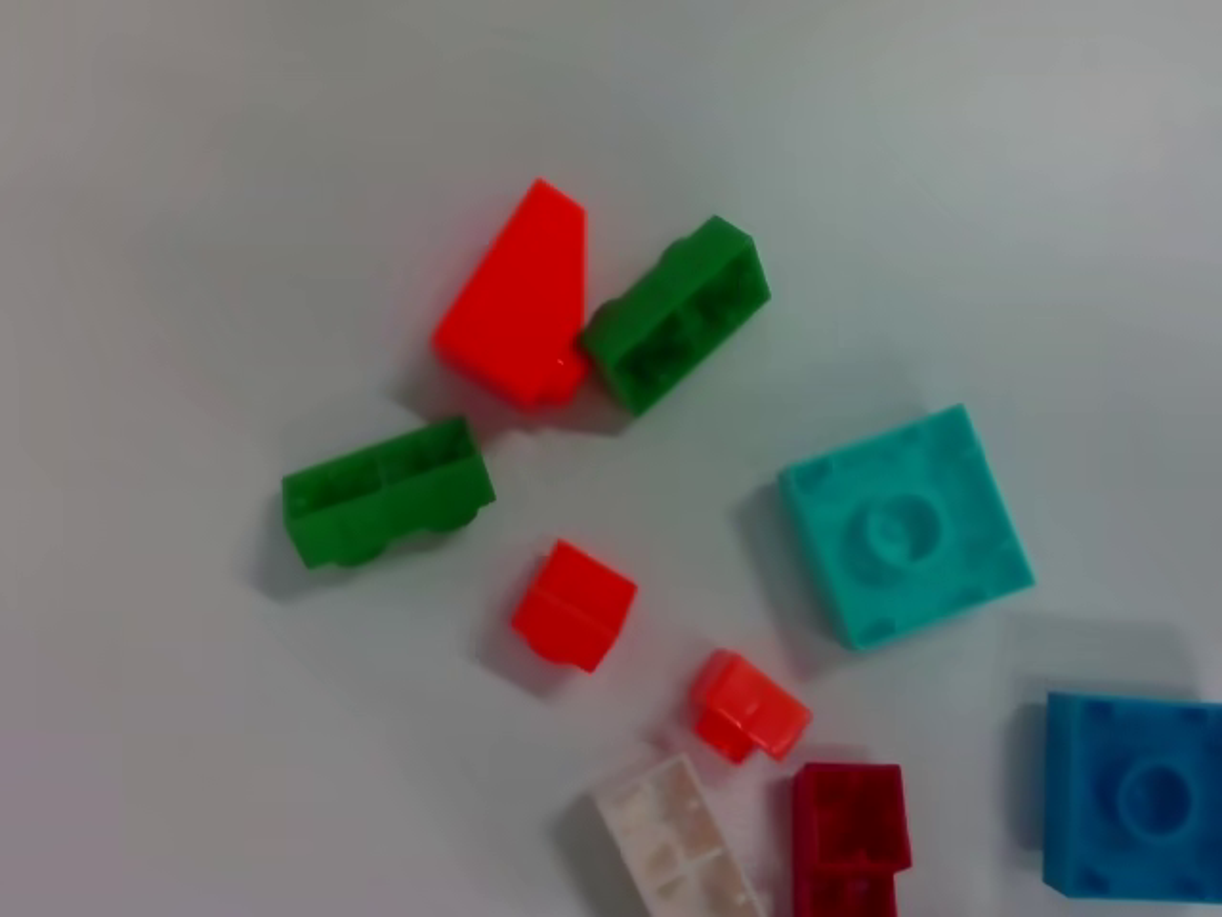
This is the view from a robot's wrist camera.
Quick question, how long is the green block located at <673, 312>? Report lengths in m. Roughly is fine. I'd say 0.03 metres.
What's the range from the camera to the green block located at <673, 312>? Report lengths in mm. 183 millimetres.
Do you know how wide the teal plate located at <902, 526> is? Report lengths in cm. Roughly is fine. Maybe 3 centimetres.
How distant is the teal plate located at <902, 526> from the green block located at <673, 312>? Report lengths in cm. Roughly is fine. They're about 5 centimetres apart.
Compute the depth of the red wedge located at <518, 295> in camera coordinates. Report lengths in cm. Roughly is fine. I'd estimate 18 centimetres.
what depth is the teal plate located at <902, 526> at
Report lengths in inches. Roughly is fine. About 7 inches.
